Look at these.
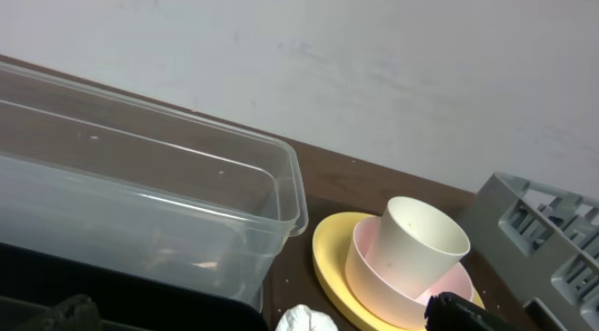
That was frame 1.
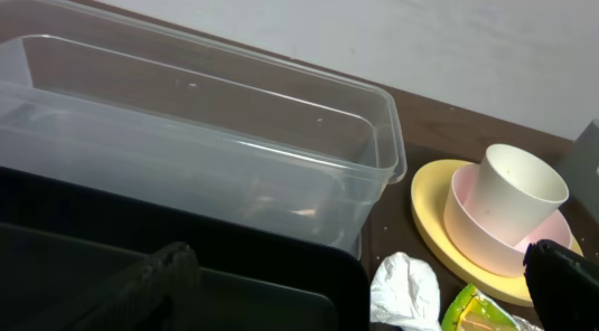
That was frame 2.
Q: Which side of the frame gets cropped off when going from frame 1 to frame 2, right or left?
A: right
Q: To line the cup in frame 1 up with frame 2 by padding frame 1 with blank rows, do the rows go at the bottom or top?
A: bottom
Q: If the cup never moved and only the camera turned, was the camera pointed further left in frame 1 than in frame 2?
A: no
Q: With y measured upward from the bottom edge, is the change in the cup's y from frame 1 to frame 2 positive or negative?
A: positive
